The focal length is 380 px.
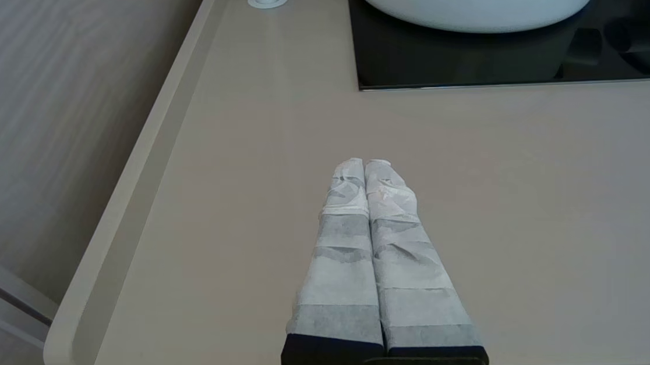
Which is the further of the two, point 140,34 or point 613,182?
point 140,34

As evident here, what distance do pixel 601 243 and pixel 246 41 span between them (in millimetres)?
410

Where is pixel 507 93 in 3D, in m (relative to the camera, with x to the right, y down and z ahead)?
(0.190, -0.093, 0.395)

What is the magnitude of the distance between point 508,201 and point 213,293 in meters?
0.236

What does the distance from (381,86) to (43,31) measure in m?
0.293

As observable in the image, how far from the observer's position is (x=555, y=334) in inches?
9.22

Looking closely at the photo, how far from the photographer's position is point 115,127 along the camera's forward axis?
373 millimetres

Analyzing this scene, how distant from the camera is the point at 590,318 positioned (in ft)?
0.794

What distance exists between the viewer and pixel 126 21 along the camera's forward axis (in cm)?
40.0

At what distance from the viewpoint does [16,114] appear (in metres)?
0.268

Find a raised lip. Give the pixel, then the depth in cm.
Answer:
(127, 213), 28.5 cm

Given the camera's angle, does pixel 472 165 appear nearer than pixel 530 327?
No

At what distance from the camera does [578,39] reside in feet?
1.488

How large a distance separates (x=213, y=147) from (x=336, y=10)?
28.2 centimetres

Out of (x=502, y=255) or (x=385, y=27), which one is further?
(x=385, y=27)

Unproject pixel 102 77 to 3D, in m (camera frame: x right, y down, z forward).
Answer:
(-0.207, -0.098, 0.358)

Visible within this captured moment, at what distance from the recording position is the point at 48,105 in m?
0.296

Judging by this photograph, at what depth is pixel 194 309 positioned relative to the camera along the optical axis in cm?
24.6
